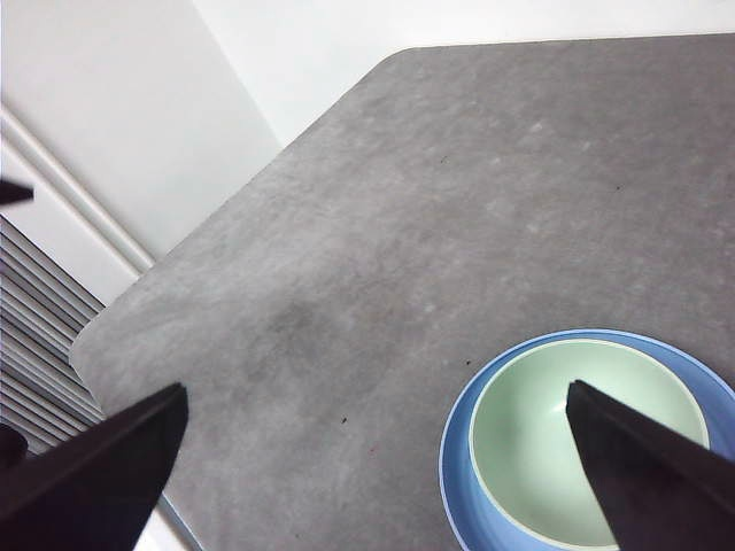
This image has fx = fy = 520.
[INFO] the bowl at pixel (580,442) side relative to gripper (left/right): right
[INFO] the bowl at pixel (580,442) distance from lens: 11 cm
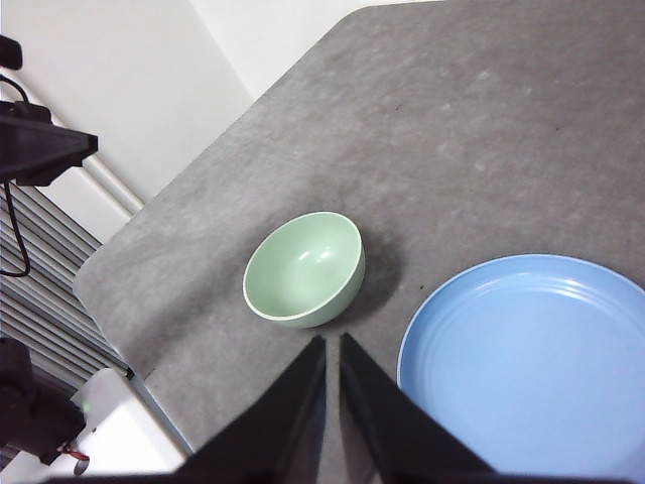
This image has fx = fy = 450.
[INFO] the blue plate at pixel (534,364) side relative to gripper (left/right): right
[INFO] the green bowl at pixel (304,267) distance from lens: 53 cm
